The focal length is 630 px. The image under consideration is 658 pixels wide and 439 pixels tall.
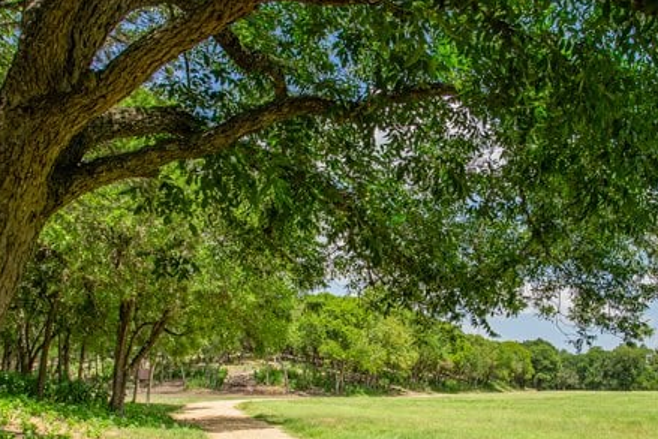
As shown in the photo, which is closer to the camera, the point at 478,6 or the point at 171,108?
the point at 478,6

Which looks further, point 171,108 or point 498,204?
point 498,204

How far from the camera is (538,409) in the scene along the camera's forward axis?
136 feet

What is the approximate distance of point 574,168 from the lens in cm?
617

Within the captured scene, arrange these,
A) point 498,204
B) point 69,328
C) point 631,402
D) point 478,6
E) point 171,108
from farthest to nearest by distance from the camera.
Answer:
point 631,402 → point 69,328 → point 498,204 → point 171,108 → point 478,6

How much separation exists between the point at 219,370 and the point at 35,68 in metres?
74.9

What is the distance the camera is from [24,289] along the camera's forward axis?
20854 mm

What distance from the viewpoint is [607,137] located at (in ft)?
16.6

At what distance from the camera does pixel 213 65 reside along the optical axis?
320 inches

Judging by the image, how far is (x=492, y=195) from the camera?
8046 millimetres

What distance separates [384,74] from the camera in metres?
6.50

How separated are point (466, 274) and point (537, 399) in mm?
59783

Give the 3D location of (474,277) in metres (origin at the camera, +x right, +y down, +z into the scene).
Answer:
(2.06, 0.84, 8.66)

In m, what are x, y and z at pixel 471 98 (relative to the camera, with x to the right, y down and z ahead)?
(1.36, -1.11, 6.01)

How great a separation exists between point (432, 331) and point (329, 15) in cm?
539

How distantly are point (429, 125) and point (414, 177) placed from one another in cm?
63

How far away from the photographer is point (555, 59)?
5.01m

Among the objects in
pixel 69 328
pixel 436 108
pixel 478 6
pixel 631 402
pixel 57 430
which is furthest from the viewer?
pixel 631 402

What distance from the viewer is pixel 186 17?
4.49 meters

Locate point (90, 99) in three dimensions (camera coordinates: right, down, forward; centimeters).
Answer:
(-150, -73, 430)

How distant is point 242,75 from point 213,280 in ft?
43.7

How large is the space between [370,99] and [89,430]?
1413cm
